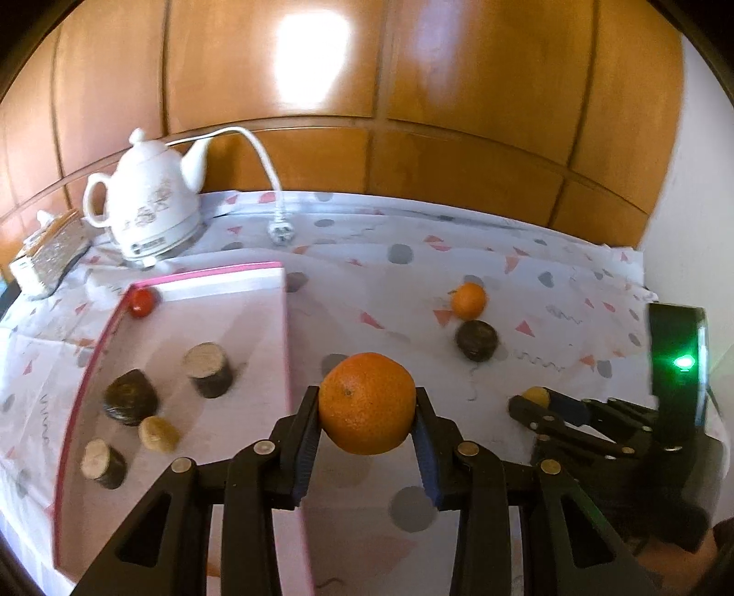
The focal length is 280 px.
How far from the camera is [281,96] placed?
321 mm

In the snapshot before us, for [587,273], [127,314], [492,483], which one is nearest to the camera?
[492,483]

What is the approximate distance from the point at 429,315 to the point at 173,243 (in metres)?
0.351

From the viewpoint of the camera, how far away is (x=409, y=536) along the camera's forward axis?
0.130m

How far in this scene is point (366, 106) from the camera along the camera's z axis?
343 mm

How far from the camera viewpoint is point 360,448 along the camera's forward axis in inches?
3.83

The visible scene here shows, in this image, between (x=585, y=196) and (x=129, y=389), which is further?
(x=585, y=196)

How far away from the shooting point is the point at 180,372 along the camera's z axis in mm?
194

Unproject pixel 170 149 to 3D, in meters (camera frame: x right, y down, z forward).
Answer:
(-0.276, -0.241, 0.274)

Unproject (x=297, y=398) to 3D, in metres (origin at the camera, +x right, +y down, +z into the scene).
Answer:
(-0.048, 0.057, 0.192)

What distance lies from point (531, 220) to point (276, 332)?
51.7cm

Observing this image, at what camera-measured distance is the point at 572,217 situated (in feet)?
1.494

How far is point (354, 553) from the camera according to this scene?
0.395 ft

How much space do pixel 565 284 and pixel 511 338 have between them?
0.195 m

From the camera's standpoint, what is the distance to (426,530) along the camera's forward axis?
133mm

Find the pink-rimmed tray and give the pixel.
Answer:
(287,349)

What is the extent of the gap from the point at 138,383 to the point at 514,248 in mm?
519

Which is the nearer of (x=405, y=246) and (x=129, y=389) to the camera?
(x=129, y=389)
